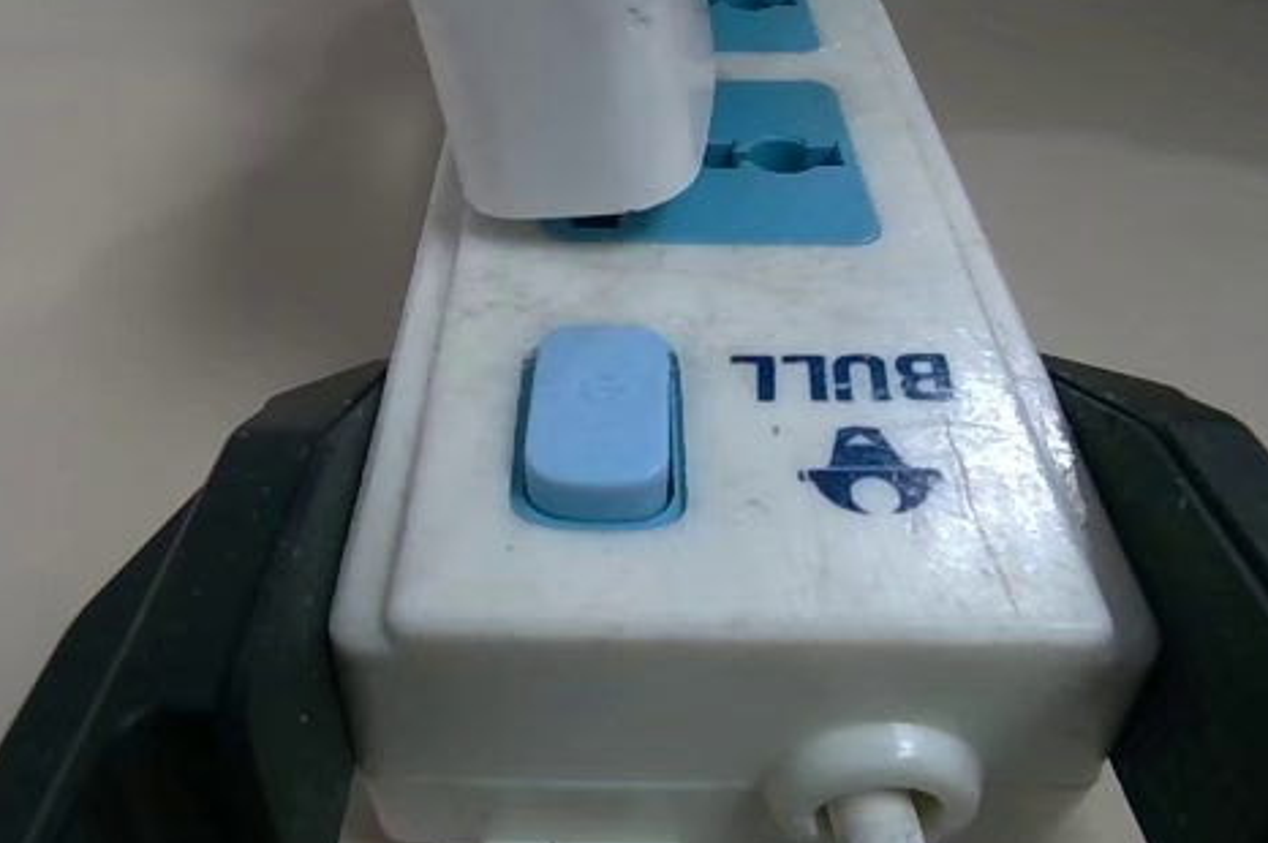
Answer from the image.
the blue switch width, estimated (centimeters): 1.2
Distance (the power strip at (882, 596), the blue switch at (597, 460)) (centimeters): 2.2
